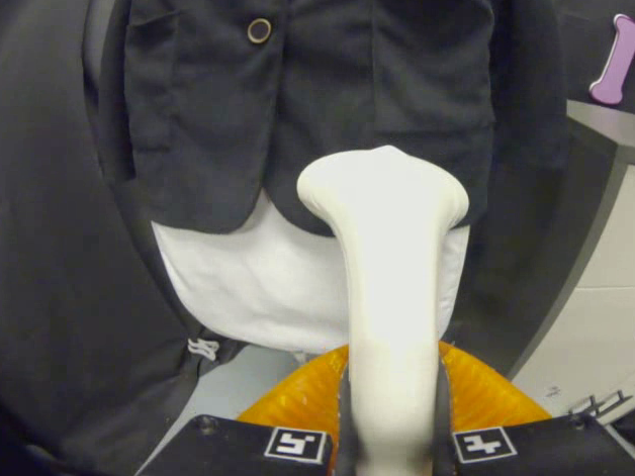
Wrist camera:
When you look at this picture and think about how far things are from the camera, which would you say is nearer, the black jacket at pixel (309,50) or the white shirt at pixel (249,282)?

The black jacket.

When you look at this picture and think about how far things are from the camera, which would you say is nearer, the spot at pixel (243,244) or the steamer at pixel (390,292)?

The steamer at pixel (390,292).

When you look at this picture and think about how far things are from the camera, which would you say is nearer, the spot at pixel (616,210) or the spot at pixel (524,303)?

The spot at pixel (616,210).

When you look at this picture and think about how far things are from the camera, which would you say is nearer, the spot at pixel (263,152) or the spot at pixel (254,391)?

The spot at pixel (263,152).

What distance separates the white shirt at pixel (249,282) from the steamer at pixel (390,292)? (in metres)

0.224m.

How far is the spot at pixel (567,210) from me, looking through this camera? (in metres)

0.239m.

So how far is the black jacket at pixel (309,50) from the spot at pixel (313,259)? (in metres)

0.206m.

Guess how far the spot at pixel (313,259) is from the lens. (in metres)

0.298m.

